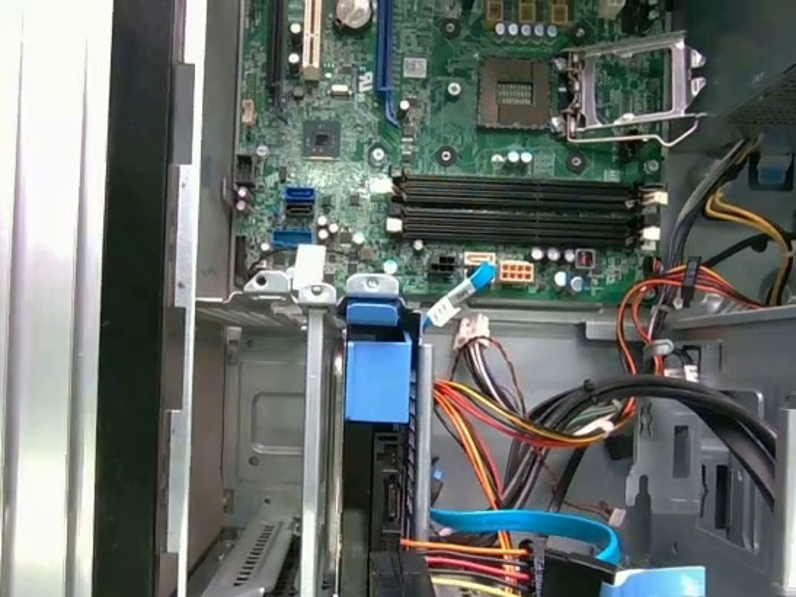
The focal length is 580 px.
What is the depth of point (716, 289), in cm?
28.9
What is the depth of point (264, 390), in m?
0.345
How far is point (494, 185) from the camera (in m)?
0.326
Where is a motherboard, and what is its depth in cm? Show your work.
Pixel: (405, 146)
Edge pixels: (237, 144), (660, 152)
Apparent span = sqrt((660 - 237)^2 + (152 - 144)^2) = 423 px
Real span ≈ 24.6 cm
Depth = focal length * real span / apparent span = 580 * 24.6 / 423 = 33.7 cm
